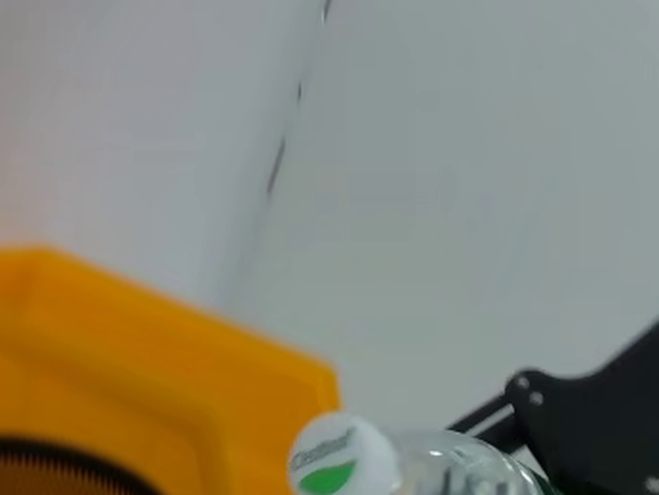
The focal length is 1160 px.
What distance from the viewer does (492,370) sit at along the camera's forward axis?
0.877 m

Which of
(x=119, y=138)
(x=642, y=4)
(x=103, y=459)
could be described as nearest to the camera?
(x=103, y=459)

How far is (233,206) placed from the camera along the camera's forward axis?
878mm

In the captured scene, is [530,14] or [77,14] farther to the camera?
[530,14]

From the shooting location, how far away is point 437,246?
34.82 inches

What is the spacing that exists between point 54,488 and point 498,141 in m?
0.535

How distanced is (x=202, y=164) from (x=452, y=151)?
195 millimetres

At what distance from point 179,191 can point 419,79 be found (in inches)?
8.40

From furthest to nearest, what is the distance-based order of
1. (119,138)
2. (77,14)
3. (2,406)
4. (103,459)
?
1. (119,138)
2. (77,14)
3. (2,406)
4. (103,459)

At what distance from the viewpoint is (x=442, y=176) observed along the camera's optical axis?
88.0 centimetres

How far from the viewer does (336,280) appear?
2.992 ft

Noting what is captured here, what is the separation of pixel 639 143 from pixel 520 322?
0.154 metres

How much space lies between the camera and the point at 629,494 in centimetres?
41.6

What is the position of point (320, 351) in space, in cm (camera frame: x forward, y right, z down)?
(91.9, -0.7, 8.3)

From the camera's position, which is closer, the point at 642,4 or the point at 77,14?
the point at 77,14

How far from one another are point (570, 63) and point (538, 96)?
32 mm

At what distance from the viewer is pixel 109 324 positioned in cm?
61.5

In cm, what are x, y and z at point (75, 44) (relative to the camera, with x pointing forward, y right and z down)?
(60.8, -13.3, -10.6)

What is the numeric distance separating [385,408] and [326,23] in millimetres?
301

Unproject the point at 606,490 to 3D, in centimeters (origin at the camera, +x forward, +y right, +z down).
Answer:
(41.9, 10.0, 8.8)

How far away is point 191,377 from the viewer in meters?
0.601

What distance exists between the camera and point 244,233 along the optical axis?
915 mm
